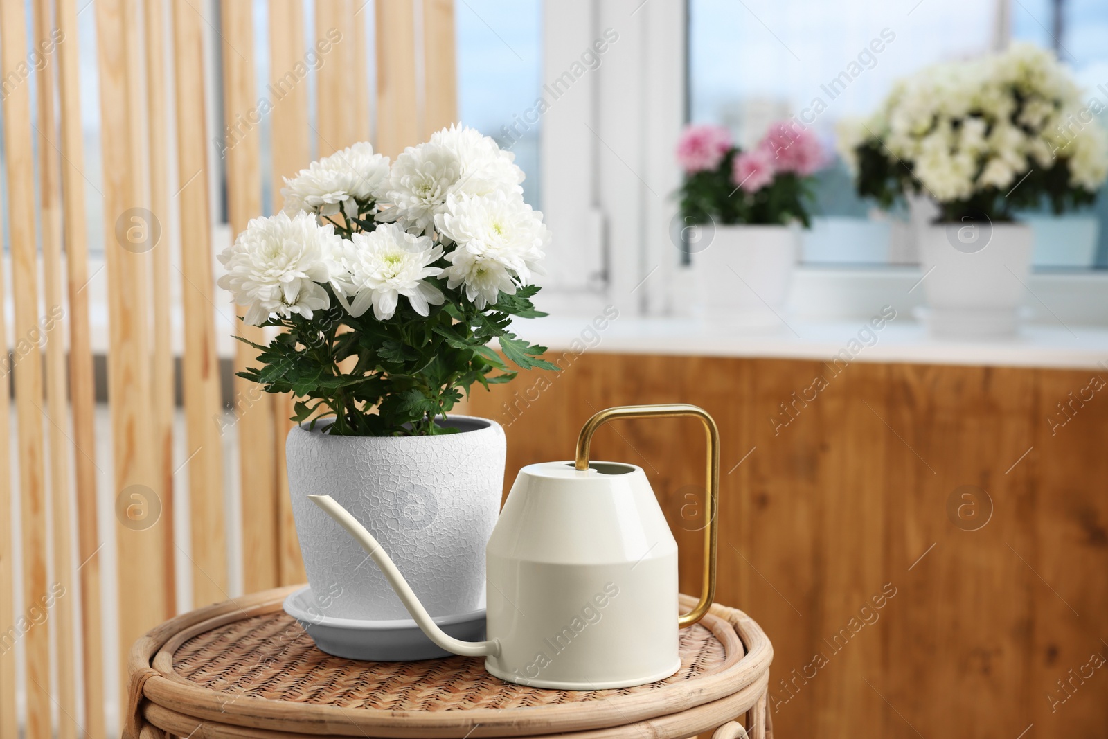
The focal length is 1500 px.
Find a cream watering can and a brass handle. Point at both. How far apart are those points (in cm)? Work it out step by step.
Cream watering can: at (579, 571), depth ≈ 98.9 cm
Brass handle: at (712, 481), depth ≈ 107.6 cm
Gap in the image plane ≈ 11.0 cm
Depth gap = 107.6 − 98.9 = 8.7 cm
Total distance = √(gap in the image plane² + depth gap²) = √(11.0² + 8.7²) = 14.0 cm
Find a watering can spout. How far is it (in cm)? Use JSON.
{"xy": [404, 584], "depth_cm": 102.5}
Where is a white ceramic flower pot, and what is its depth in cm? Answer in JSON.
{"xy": [399, 513], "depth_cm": 105.3}
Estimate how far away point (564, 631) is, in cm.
99.7
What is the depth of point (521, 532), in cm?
101.1
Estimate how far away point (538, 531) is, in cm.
100.4
